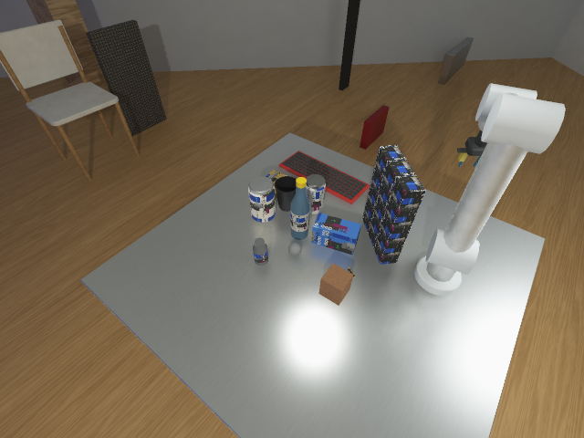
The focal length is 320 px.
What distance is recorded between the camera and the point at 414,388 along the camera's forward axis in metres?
0.762

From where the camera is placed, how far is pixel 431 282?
0.923 metres

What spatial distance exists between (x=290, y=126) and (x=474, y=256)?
220.9 cm

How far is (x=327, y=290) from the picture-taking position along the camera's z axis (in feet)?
2.939

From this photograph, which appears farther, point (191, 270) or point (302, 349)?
point (191, 270)

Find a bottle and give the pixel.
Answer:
(260, 252)

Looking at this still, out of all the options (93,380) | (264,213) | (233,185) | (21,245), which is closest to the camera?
(264,213)

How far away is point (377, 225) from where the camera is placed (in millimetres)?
999

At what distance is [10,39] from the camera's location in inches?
74.74

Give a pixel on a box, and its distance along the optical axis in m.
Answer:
[336, 233], 0.990 m

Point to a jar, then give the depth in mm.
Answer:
(316, 192), 1076 mm

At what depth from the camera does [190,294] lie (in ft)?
3.058

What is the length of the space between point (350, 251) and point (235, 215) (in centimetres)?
42.4

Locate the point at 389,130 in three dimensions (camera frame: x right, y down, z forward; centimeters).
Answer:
(82.7, -74.9, 274.0)

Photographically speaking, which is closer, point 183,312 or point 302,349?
point 302,349

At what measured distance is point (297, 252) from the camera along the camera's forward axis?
1.002 meters

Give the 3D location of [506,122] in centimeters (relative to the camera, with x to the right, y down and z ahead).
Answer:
(40.6, -18.2, 60.9)

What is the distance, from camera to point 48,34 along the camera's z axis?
2024mm

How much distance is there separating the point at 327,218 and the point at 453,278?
409mm

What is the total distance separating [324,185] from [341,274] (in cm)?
33.1
